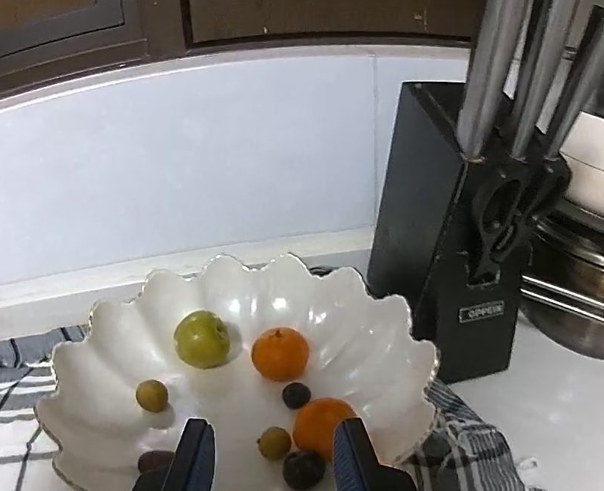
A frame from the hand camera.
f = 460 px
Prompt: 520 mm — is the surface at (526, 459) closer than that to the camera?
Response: yep

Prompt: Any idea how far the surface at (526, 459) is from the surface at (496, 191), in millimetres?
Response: 195 mm

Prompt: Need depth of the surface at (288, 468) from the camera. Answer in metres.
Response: 0.271 m

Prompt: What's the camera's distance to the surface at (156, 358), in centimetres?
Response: 38.5 cm

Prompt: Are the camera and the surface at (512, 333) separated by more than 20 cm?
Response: yep

